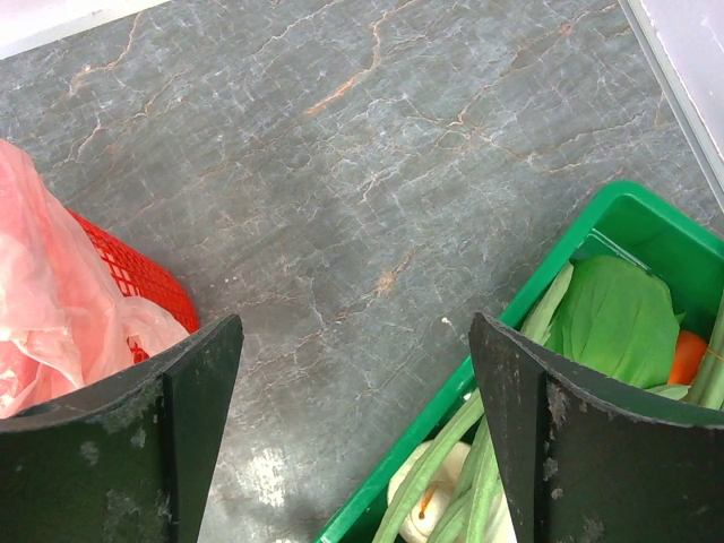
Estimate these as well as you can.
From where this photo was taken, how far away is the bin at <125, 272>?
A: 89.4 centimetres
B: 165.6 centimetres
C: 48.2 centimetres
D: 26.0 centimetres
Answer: D
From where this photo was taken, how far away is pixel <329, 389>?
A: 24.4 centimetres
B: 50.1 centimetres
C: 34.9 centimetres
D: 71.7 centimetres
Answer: C
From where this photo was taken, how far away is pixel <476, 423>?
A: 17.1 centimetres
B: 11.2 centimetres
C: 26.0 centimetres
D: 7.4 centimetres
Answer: C
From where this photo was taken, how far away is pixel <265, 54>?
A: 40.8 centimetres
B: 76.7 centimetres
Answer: A
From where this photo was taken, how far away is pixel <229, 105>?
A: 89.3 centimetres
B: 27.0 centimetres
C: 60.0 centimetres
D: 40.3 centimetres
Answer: D
